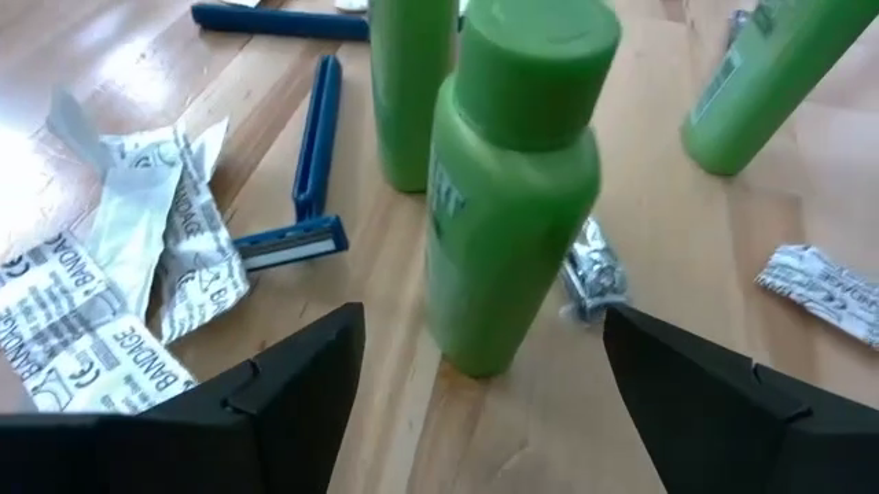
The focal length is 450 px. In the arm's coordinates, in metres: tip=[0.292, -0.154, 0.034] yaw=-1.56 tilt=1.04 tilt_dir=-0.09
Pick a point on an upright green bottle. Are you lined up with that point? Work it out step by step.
Upright green bottle: at (515, 179)
Where the gripper would land, going straight down: (483, 328)
Gap right in the image ~ -0.006 m (measured in the arm's xy plane; from this camera angle, the point appears right of the landing spot)
Gap up in the image ~ 0.000 m
Image right, in the arm's axes = (cos(yaw), sin(yaw)) = (cos(-1.56), sin(-1.56)) = (0.011, -1.000)
Image up, in the arm's axes = (-sin(yaw), cos(yaw)) = (1.000, 0.011)
Move = gap right * image right + gap up * image up = -0.006 * (0.011, -1.000) + 0.000 * (1.000, 0.011) = (0.000, 0.006) m
Goal = tip + move = (0.292, -0.154) + (0.000, 0.006) = (0.292, -0.148) m
Distance to move = sqrt(0.000**2 + 0.006**2) = 0.006 m
Lined up (within 0.02 m)? 0.006 < 0.02, so yes
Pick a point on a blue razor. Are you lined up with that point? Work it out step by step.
Blue razor: at (308, 163)
Where the gripper would land, going straight down: (483, 328)
Gap right in the image ~ -0.057 m
Gap up in the image ~ 0.075 m
Image right, in the arm's axes = (cos(yaw), sin(yaw)) = (cos(-1.56), sin(-1.56)) = (0.011, -1.000)
Image up, in the arm's axes = (-sin(yaw), cos(yaw)) = (1.000, 0.011)
Move = gap right * image right + gap up * image up = -0.057 * (0.011, -1.000) + 0.075 * (1.000, 0.011) = (0.074, 0.058) m
Goal = tip + move = (0.292, -0.154) + (0.074, 0.058) = (0.366, -0.096) m
Distance to move = sqrt(0.074**2 + 0.058**2) = 0.094 m
Lined up (within 0.02 m)? 0.094 >= 0.02, so no
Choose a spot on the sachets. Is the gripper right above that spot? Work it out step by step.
Sachets: at (138, 261)
Where the gripper would land, going straight down: (483, 328)
Gap right in the image ~ -0.100 m
Gap up in the image ~ 0.027 m
Image right, in the arm's axes = (cos(yaw), sin(yaw)) = (cos(-1.56), sin(-1.56)) = (0.011, -1.000)
Image up, in the arm's axes = (-sin(yaw), cos(yaw)) = (1.000, 0.011)
Move = gap right * image right + gap up * image up = -0.100 * (0.011, -1.000) + 0.027 * (1.000, 0.011) = (0.026, 0.100) m
Goal = tip + move = (0.292, -0.154) + (0.026, 0.100) = (0.318, -0.054) m
Distance to move = sqrt(0.026**2 + 0.100**2) = 0.103 m
Lined up (within 0.02 m)? 0.103 >= 0.02, so no
